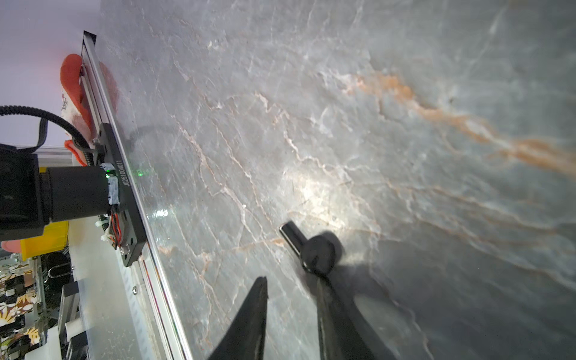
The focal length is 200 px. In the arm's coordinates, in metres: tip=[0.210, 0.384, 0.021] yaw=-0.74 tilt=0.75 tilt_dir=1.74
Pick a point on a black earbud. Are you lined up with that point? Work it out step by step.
Black earbud: pixel (317, 252)
Going straight down, the gripper lands at: (303, 279)
Gap right in the picture ~ 0.010 m
Gap up in the picture ~ 0.017 m
Picture right, in the arm's axes = (cos(yaw), sin(yaw)) = (cos(-0.74), sin(-0.74)) = (0.738, -0.674)
Picture up, in the arm's axes = (-sin(yaw), cos(yaw)) = (0.674, 0.738)
Move = gap right * picture right + gap up * picture up = 0.010 * (0.738, -0.674) + 0.017 * (0.674, 0.738) = (0.019, 0.006) m
New position = tip + move = (0.210, 0.384) + (0.019, 0.006) = (0.229, 0.390) m
Length of the move = sqrt(0.019**2 + 0.006**2) = 0.01992 m
Lined up (within 0.02 m)? 0.01992 < 0.02, so yes
